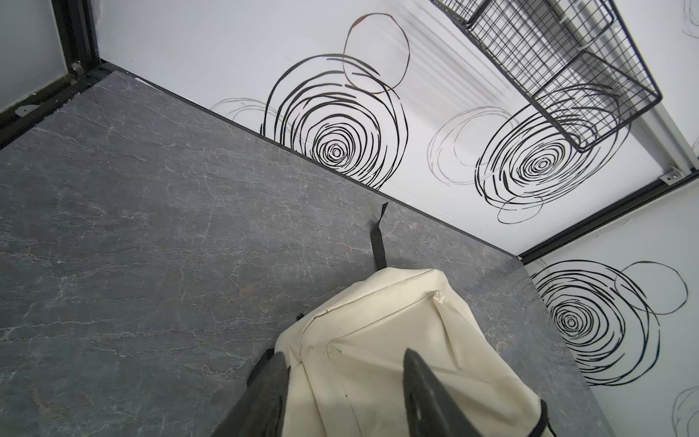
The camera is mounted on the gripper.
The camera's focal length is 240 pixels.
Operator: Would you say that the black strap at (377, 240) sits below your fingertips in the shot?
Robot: no
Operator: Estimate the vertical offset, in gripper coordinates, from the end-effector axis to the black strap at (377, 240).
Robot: down 16.3 centimeters
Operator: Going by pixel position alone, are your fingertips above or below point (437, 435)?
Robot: above
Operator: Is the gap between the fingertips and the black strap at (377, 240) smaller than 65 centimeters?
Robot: yes
